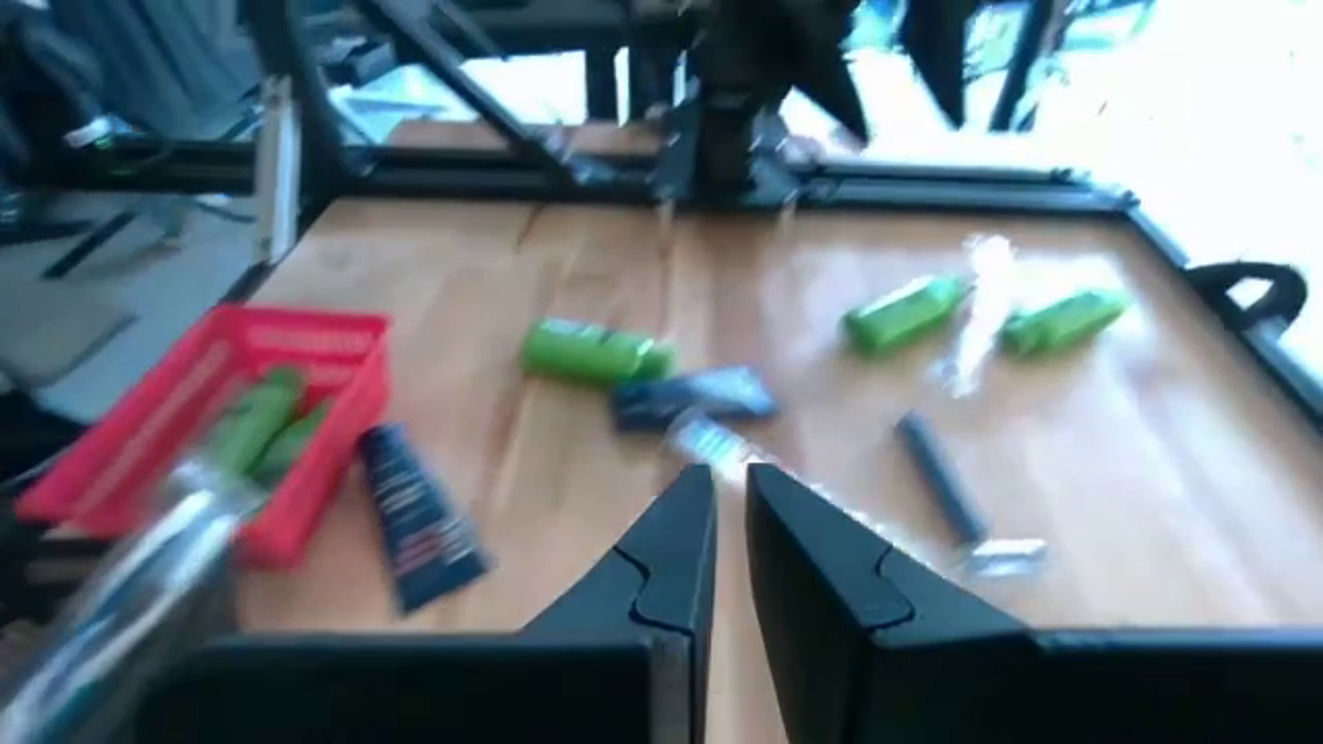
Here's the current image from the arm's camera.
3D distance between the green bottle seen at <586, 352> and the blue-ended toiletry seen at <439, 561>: 15.7 centimeters
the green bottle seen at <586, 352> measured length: 9.9 centimeters
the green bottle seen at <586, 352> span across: 3.7 centimeters
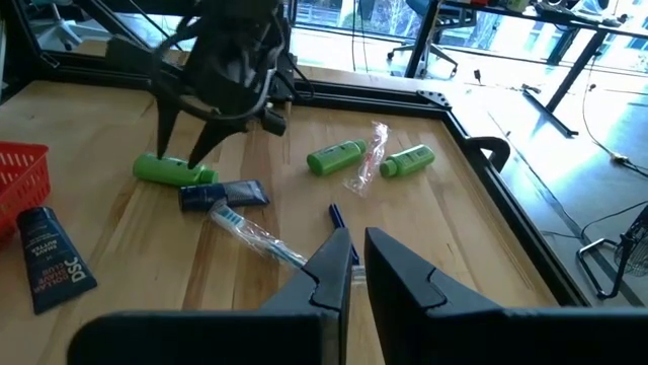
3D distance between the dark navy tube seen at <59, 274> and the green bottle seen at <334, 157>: 33.2 centimeters
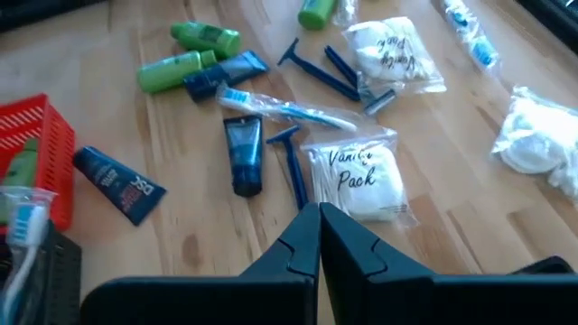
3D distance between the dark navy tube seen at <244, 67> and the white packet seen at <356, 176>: 19.8 centimeters
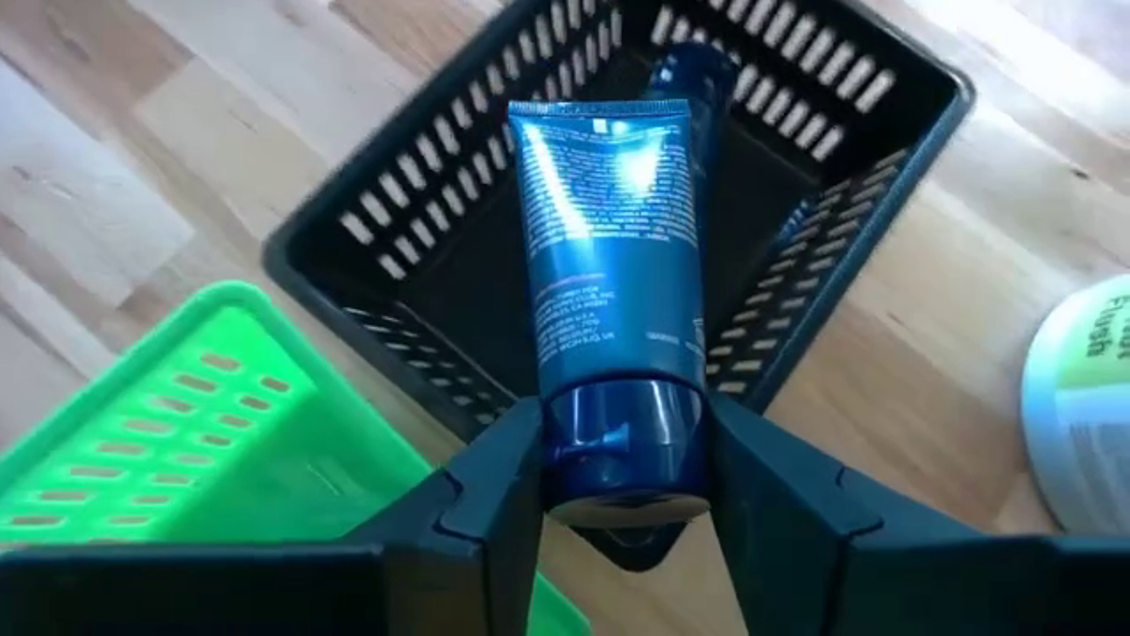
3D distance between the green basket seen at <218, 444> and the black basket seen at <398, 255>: 7.0 centimeters
